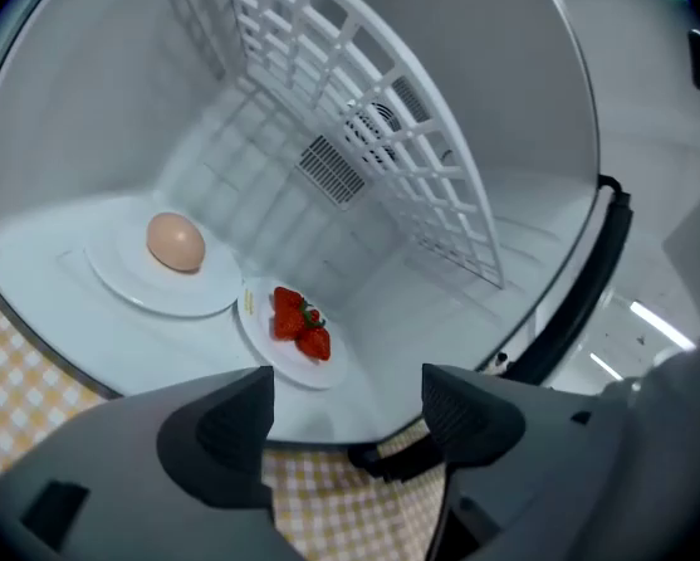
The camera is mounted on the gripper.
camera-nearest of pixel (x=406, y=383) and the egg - The egg
